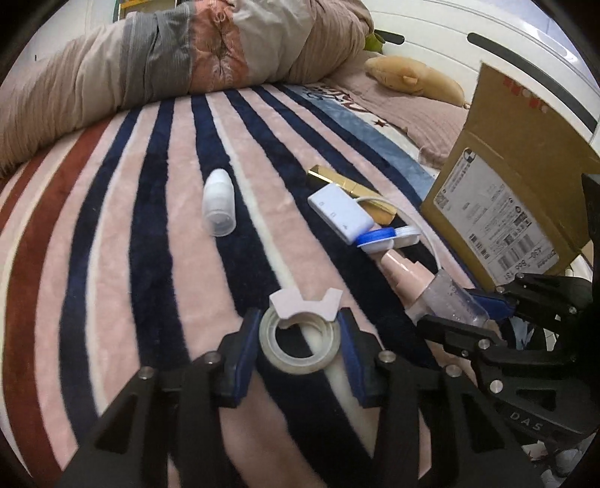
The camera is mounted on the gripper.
**Quick one: depth of point x=416, y=340? Use centimetres.**
~13.3cm

**What's the range from the camera to point x=291, y=335? Use centimetres.**
~12.6cm

**Distance from camera: which is greater, point x=477, y=347 or point x=185, y=182?**
point x=185, y=182

**need distance point x=185, y=182 to point x=477, y=347
Use centimetres.**
~25.0cm

**Tell me if point x=226, y=270 is beyond 24cm from the camera. Answer yes or no.**
no

**Does point x=380, y=216 or point x=394, y=119 sit farther from the camera?**
point x=394, y=119

